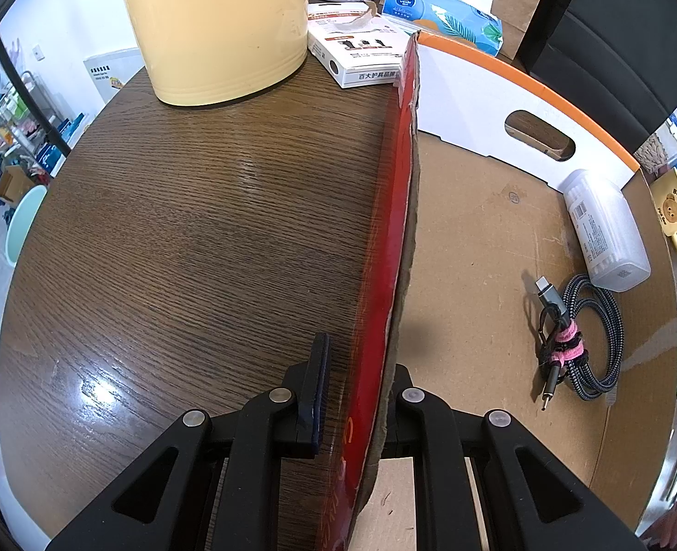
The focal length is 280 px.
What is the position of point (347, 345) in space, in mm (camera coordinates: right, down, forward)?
(4, 33, 130)

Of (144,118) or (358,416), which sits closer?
(358,416)

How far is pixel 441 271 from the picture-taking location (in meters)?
0.145

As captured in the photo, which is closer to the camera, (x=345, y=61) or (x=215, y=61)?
(x=215, y=61)

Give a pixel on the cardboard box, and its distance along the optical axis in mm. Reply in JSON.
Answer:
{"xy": [477, 233], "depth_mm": 155}

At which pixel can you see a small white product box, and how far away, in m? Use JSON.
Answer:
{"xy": [357, 55], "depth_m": 0.170}

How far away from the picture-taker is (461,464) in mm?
51

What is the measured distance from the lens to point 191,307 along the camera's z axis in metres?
0.128

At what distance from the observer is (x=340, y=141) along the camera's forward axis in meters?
0.165

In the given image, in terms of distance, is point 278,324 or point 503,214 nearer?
point 278,324

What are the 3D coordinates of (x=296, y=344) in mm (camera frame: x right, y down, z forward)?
(-20, 32, 129)

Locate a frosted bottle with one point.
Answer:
(606, 237)

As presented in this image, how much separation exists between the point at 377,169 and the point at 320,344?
109mm

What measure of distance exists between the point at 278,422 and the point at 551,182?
0.244m

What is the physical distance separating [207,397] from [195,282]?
5.7cm

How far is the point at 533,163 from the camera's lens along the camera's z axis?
16.7 cm

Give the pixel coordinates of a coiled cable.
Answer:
[578, 339]

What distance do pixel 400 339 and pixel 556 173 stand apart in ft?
0.597

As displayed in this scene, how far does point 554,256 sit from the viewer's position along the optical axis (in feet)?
0.520

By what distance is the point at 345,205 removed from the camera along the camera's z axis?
0.152 m

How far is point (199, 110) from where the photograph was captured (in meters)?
0.167
